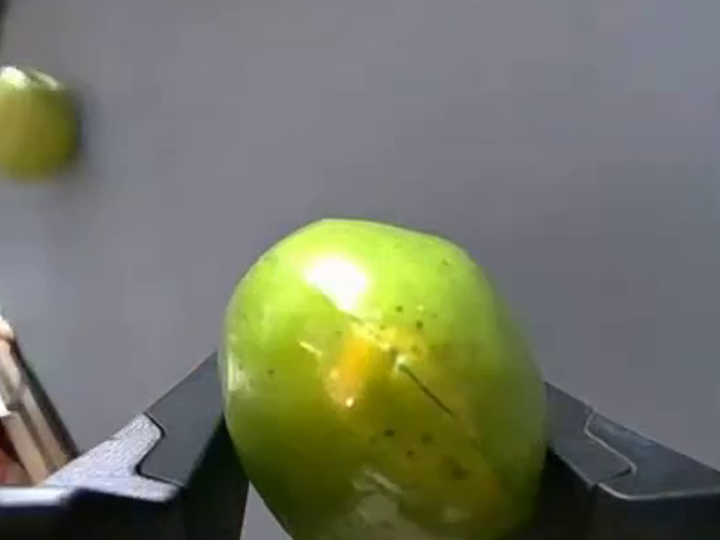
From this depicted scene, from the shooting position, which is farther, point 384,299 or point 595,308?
point 595,308

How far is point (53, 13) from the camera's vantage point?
319mm

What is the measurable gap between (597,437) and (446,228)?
11.7 cm

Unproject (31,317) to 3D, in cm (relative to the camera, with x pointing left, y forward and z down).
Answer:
(20.6, 35.3, 3.0)

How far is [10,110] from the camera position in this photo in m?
0.274

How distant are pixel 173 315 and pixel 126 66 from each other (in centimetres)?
12.4

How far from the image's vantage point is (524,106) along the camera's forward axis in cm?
16.8

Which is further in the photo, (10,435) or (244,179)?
(10,435)

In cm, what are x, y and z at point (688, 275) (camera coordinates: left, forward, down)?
(-7.8, 14.7, 0.1)

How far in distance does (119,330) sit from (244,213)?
11.2cm

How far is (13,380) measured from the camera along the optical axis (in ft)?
1.216

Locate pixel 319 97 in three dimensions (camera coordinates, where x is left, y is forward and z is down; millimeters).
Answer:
(15, 209, -61)

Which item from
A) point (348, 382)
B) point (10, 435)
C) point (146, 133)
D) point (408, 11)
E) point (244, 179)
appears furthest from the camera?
point (10, 435)

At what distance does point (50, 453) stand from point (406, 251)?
0.360 meters

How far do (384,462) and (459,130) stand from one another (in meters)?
0.141

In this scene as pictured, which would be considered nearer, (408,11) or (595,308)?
(595,308)

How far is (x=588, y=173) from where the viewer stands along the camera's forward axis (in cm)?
15.9

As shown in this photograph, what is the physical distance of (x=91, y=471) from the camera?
0.058 meters

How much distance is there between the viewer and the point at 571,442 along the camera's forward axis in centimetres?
6.9

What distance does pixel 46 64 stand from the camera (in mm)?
326

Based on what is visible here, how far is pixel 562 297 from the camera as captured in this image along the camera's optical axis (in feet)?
0.540

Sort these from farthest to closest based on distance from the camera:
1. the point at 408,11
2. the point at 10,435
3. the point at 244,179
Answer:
the point at 10,435
the point at 244,179
the point at 408,11
